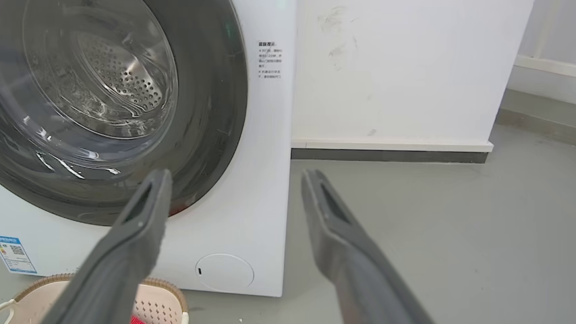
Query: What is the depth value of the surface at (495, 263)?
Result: 83.9 cm
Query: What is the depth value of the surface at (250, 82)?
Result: 44.3 cm
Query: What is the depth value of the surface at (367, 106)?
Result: 109.8 cm
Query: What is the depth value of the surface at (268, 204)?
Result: 55.0 cm
